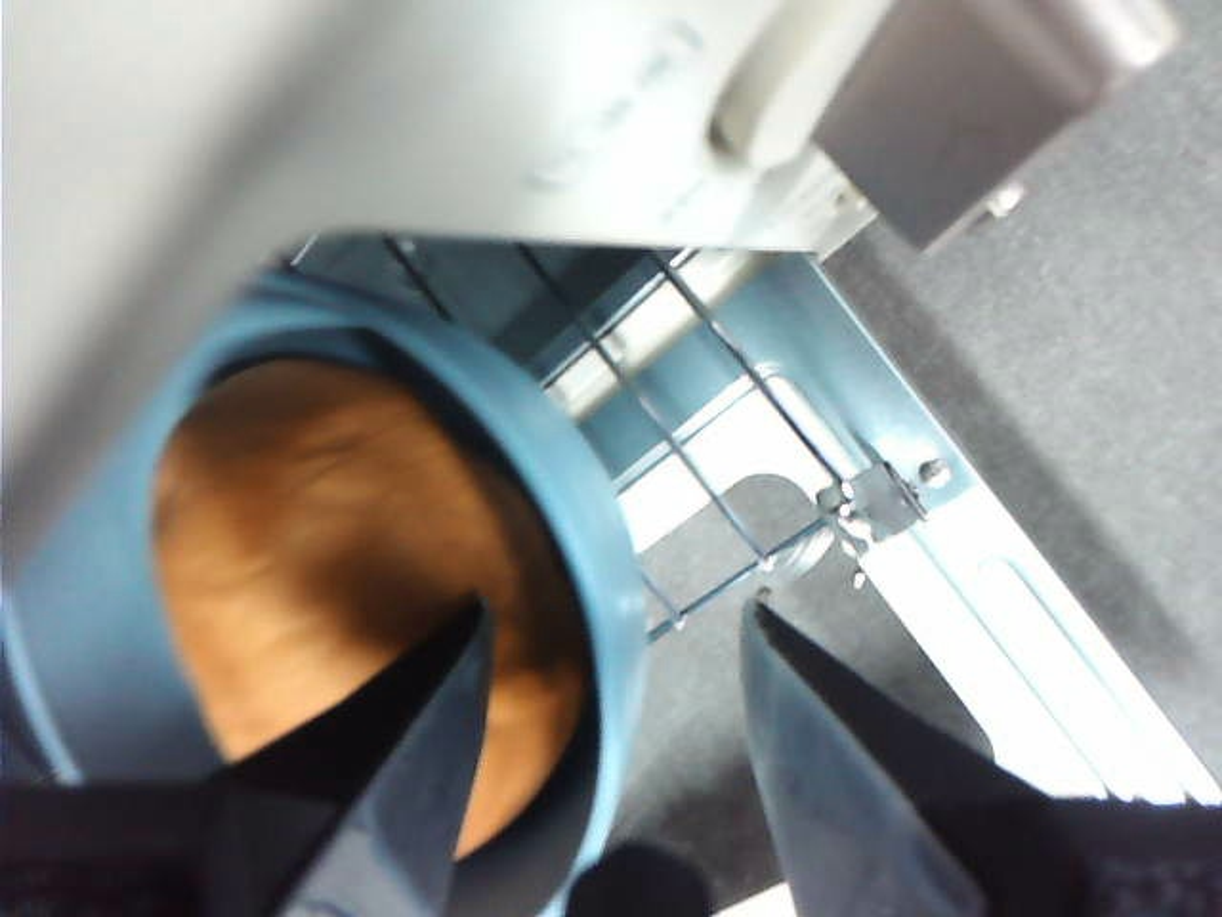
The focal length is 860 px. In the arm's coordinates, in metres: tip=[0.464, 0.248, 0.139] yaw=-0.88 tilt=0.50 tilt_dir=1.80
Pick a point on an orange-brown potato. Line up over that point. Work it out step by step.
Orange-brown potato: at (329, 524)
Spot straight below the gripper: (625, 622)
Gap right in the image ~ -0.040 m
Gap up in the image ~ 0.016 m
Image right, in the arm's axes = (cos(yaw), sin(yaw)) = (cos(-0.88), sin(-0.88)) = (0.637, -0.771)
Image up, in the arm's axes = (-sin(yaw), cos(yaw)) = (0.771, 0.637)
Move = gap right * image right + gap up * image up = -0.040 * (0.637, -0.771) + 0.016 * (0.771, 0.637) = (-0.013, 0.041) m
New position = tip + move = (0.464, 0.248) + (-0.013, 0.041) = (0.451, 0.289) m
Length of the move = sqrt((-0.013)**2 + 0.041**2) = 0.043 m
Lined up already (within 0.02 m)? 0.043 >= 0.02, so no
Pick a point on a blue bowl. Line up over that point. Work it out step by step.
Blue bowl: at (104, 696)
Spot straight below the gripper: (625, 622)
Gap right in the image ~ -0.090 m
Gap up in the image ~ -0.021 m
Image right, in the arm's axes = (cos(yaw), sin(yaw)) = (cos(-0.88), sin(-0.88)) = (0.637, -0.771)
Image up, in the arm's axes = (-sin(yaw), cos(yaw)) = (0.771, 0.637)
Move = gap right * image right + gap up * image up = -0.090 * (0.637, -0.771) + (-0.021) * (0.771, 0.637) = (-0.074, 0.056) m
New position = tip + move = (0.464, 0.248) + (-0.074, 0.056) = (0.390, 0.304) m
Length of the move = sqrt((-0.074)**2 + 0.056**2) = 0.093 m
Lined up already (within 0.02 m)? 0.093 >= 0.02, so no
